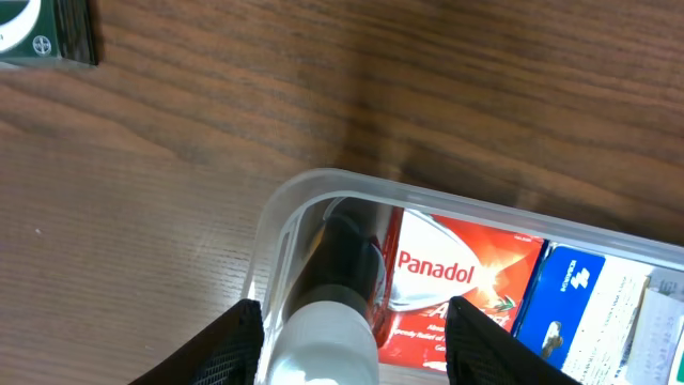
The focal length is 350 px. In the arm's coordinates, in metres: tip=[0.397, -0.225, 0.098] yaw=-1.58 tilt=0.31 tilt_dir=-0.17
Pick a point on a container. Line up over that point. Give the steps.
Container: at (300, 201)
Where the gripper would land: (333, 225)
Gap right in the image ~ -0.018 m
Gap up in the image ~ 0.014 m
Image right, in the arm's axes = (cos(yaw), sin(yaw)) = (cos(-1.58), sin(-1.58)) = (-0.009, -1.000)
Image up, in the arm's axes = (-sin(yaw), cos(yaw)) = (1.000, -0.009)
Move = gap right * image right + gap up * image up = -0.018 * (-0.009, -1.000) + 0.014 * (1.000, -0.009) = (0.014, 0.018) m
New position = tip + move = (0.397, -0.225) + (0.014, 0.018) = (0.411, -0.207) m
Length of the move = sqrt(0.014**2 + 0.018**2) = 0.023 m
Already lined up (within 0.02 m)? 0.023 >= 0.02, so no
